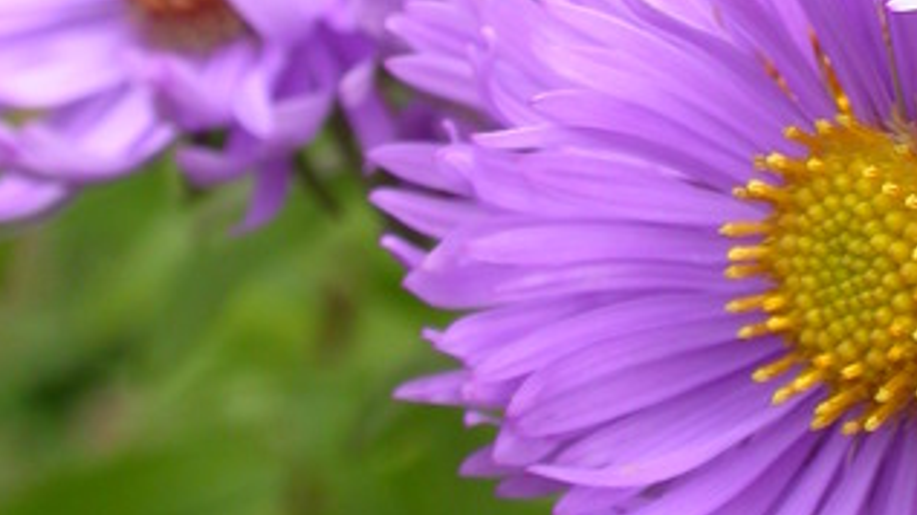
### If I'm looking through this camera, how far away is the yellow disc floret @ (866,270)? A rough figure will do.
~0.16 m

